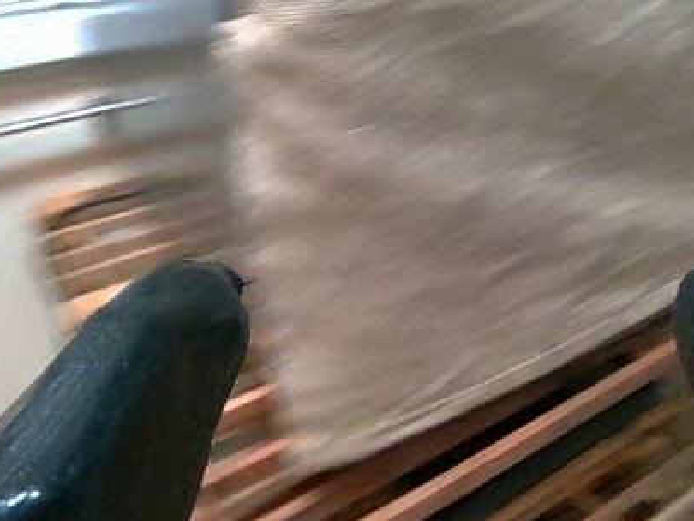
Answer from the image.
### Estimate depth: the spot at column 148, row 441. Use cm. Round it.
7

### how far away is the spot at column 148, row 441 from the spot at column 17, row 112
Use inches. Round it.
26

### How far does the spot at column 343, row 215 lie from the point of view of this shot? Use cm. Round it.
29

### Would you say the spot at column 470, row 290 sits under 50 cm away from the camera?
Yes.

